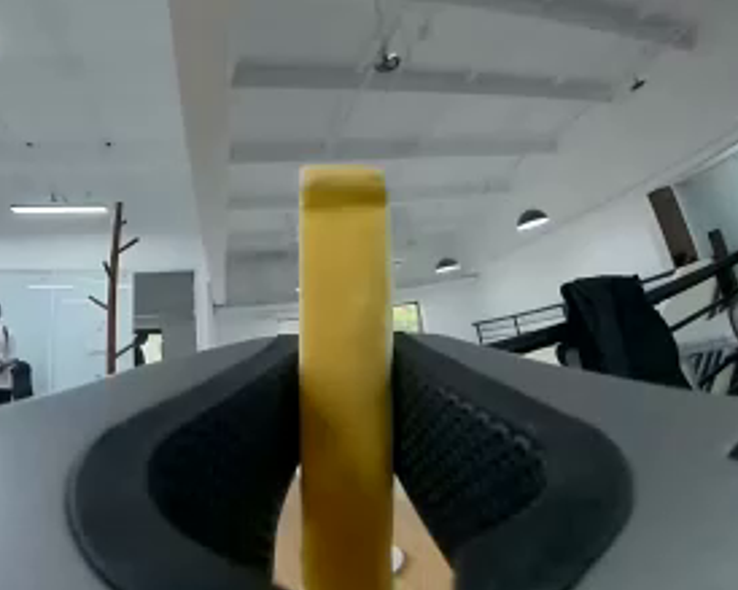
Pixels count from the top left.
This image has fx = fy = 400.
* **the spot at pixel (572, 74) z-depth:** 4.51 meters.
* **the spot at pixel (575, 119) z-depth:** 5.91 meters.
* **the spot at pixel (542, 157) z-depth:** 7.01 meters.
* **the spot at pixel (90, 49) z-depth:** 2.63 meters.
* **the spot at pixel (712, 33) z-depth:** 3.79 meters.
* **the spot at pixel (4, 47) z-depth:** 2.29 meters.
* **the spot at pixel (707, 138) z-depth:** 4.72 meters.
